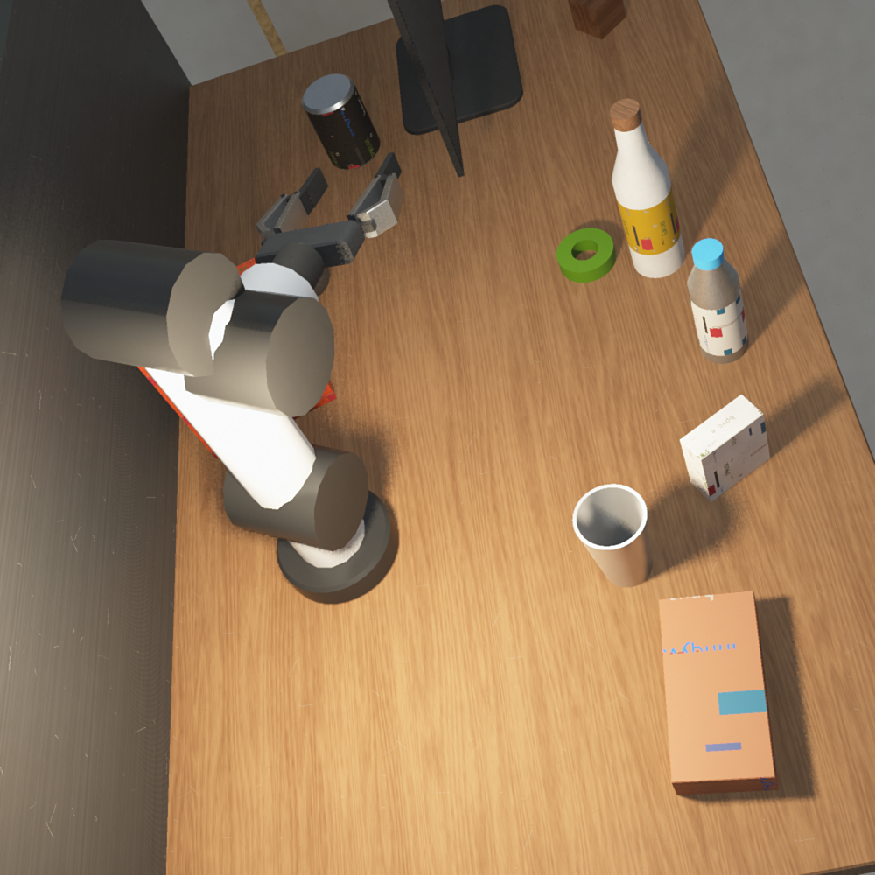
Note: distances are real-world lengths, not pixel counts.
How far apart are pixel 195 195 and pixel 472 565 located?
772 millimetres

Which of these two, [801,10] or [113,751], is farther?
[801,10]

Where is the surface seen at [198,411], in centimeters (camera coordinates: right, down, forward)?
(-20.5, -2.2, 102.7)

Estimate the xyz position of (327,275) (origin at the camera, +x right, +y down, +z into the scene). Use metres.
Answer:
(-0.138, -0.204, 1.505)

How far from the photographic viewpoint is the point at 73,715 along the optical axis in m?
1.079

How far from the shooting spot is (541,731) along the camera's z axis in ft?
3.704

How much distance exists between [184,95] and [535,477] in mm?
924

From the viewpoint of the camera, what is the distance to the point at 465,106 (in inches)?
64.15

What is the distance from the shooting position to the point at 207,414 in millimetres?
1031

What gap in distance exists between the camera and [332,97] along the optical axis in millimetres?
1564

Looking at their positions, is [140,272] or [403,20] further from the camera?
[403,20]

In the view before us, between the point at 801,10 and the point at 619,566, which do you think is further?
the point at 801,10

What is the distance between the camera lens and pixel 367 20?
10.731 feet

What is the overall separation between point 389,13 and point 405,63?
1.659 m

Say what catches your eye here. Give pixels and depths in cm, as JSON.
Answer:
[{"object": "can", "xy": [341, 122], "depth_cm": 157.2}]

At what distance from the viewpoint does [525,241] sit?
147.5 cm

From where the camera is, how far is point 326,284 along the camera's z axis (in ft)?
4.950

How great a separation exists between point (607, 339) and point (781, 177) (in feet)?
4.471
